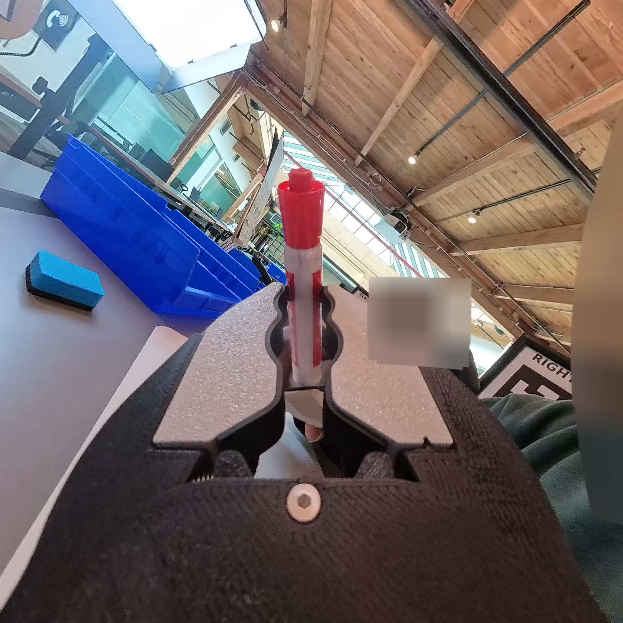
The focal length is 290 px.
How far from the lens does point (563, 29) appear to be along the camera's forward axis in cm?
203.1

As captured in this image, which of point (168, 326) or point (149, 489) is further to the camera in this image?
point (168, 326)

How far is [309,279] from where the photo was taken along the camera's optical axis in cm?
12.7

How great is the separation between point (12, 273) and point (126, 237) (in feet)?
0.479

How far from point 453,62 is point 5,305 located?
12.667ft

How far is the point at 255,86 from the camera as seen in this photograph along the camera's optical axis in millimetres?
4883

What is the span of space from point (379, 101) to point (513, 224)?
252.9cm

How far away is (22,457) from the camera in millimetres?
135

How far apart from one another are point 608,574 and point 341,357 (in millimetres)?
296

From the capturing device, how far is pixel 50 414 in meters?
0.162

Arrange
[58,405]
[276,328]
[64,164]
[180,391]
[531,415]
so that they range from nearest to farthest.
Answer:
[180,391], [276,328], [58,405], [531,415], [64,164]

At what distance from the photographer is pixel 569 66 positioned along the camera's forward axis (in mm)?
2179

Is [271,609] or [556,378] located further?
[556,378]

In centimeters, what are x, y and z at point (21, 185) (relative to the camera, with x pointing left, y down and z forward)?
(42.1, -18.4, 40.3)

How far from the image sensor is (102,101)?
4777 mm

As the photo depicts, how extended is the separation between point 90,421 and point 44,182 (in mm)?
534

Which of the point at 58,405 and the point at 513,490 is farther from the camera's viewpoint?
the point at 58,405

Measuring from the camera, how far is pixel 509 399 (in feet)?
1.235

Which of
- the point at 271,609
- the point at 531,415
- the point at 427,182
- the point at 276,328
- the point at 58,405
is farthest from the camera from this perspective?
the point at 427,182

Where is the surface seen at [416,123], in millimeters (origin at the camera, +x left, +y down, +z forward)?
(-1372, -2469, 3737)

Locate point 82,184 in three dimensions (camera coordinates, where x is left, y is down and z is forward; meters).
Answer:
(0.315, -0.176, 0.384)

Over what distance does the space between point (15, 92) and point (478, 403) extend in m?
2.294

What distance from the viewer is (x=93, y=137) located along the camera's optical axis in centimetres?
383.5
